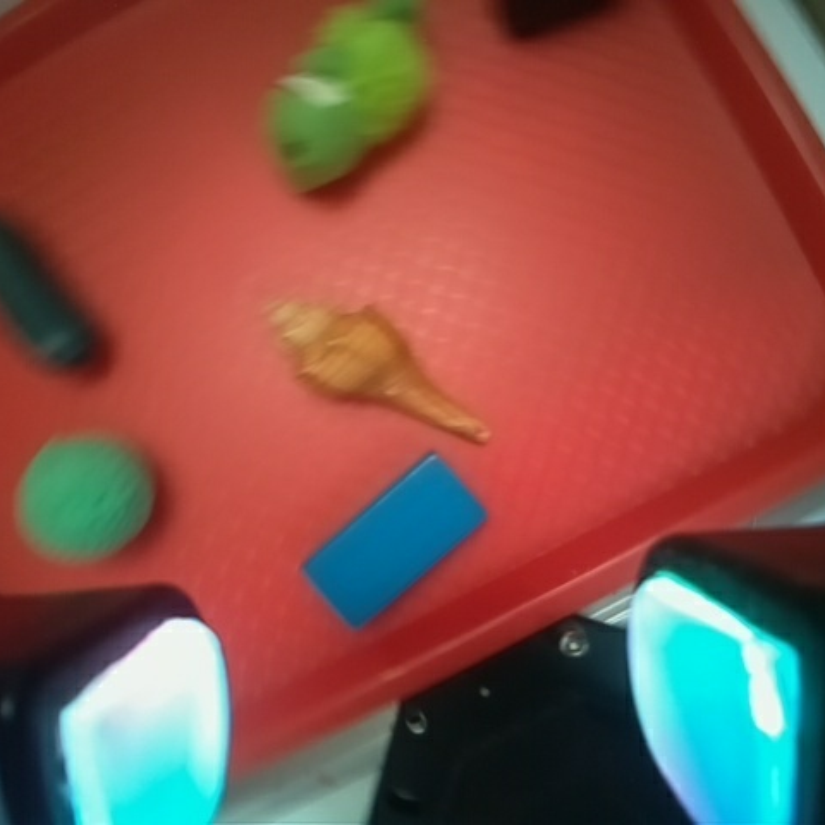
**Question:** If the box drawn around the green ball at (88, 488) is expanded until it covers the orange seashell too, which vertical edge of the box stays where it was, the right or left one?
**Answer:** left

**Question:** To crop away whatever lies beyond the orange seashell, on the side opposite the green ball, which edge of the image would you trim, right or left?
**Answer:** right

**Question:** Looking from the bottom of the picture upward, is the green ball seen later than the orange seashell?
**Answer:** no

